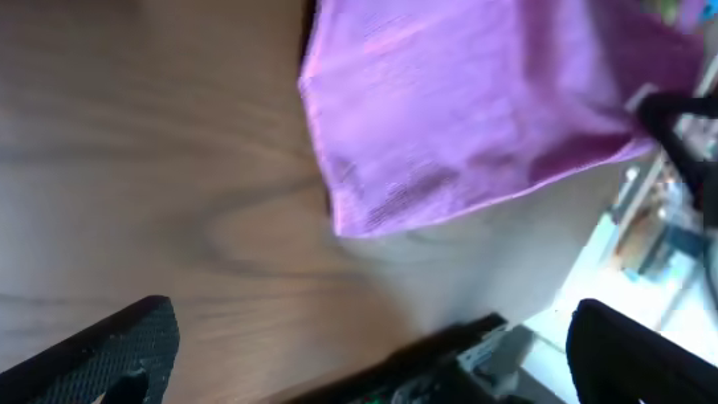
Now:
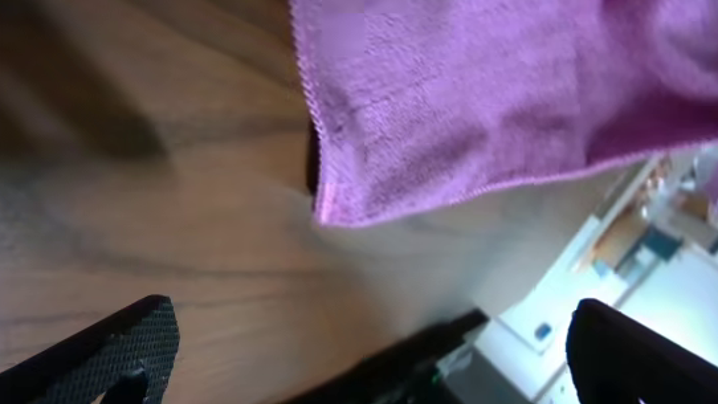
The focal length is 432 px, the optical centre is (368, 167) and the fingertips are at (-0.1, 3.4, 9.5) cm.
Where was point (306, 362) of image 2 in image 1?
[345, 349]
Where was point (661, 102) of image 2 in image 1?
[574, 137]
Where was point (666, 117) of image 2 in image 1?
[579, 146]
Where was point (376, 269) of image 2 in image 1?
[391, 273]
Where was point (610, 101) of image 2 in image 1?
[541, 140]
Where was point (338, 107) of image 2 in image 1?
[342, 167]
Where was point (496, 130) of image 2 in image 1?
[464, 169]
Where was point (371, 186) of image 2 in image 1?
[367, 211]
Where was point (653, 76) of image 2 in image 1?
[567, 120]
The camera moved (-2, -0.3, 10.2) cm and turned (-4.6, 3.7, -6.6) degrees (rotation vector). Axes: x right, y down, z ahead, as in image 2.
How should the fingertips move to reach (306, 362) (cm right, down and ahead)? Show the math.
Same point in image 1: (345, 349)
Lens distortion: small
Corrected for the turn = (345, 349) rotated by (4.6, -3.7, 6.6) degrees = (300, 305)
Parallax in y = 305 - 362 = -57 px
Pixels from centre = 305 - 167 = 138 px
Depth = (focal length * move down - pixels from centre * move ahead) / parallax = (432 * (-0.3) - 138 * 10.2) / (-57) = (-129.6 - 1407.6) / (-57) = -1537.2 / (-57) = 27.0 cm
Right of the camera = (x - centre x) * depth / focal length = (306 - 368) * 27.0 / 432 = -3.9 cm
Down from the camera = (y - centre y) * depth / focal length = (362 - 167) * 27.0 / 432 = 12.2 cm
From the fingertips = (right, down, depth) - fingertips = (-3.9, 12.2, 27.0) - (-0.1, 3.4, 9.5) = (-3.8, 8.8, 17.5) cm
Would closing now pinch that exact spot? no
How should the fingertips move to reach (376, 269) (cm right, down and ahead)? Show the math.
Same point in image 1: (391, 273)
Lens distortion: small
Corrected for the turn = (391, 273) rotated by (4.6, -3.7, 6.6) degrees = (353, 237)
Parallax in y = 237 - 269 = -32 px
Pixels from centre = 237 - 167 = 70 px
Depth = (focal length * move down - pixels from centre * move ahead) / parallax = (432 * (-0.3) - 70 * 10.2) / (-32) = (-129.6 - 714) / (-32) = -843.6 / (-32) = 26.4 cm
Right of the camera = (x - centre x) * depth / focal length = (376 - 368) * 26.4 / 432 = 0.5 cm
Down from the camera = (y - centre y) * depth / focal length = (269 - 167) * 26.4 / 432 = 6.2 cm
From the fingertips = (right, down, depth) - fingertips = (0.5, 6.2, 26.4) - (-0.1, 3.4, 9.5) = (0.6, 2.8, 16.9) cm
Would closing now pinch that exact spot? no
